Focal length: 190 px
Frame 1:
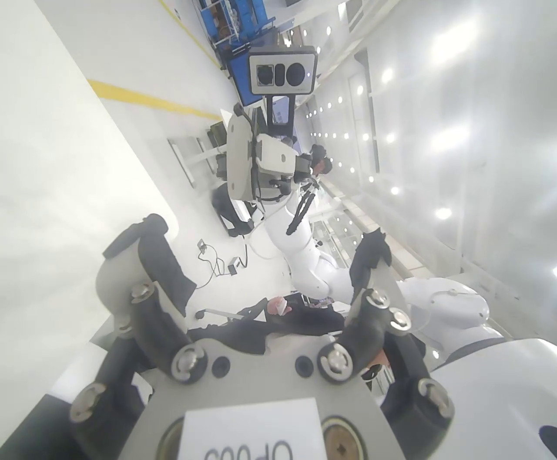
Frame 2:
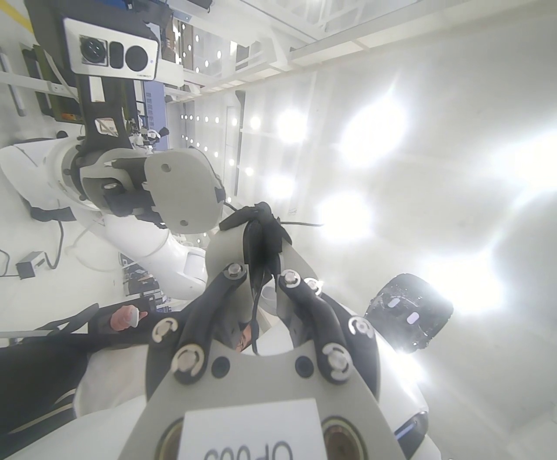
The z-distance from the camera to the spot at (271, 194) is 526 cm.
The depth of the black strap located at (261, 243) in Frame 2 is 12 cm.
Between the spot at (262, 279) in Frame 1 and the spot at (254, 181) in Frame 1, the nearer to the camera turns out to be the spot at (254, 181) in Frame 1.
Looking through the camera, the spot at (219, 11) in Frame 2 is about 419 cm away.
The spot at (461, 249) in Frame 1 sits 369 cm from the camera.
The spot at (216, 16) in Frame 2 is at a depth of 426 cm.
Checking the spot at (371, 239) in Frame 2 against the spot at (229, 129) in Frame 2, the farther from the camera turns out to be the spot at (229, 129) in Frame 2.
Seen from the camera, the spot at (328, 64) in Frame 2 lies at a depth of 383 cm.
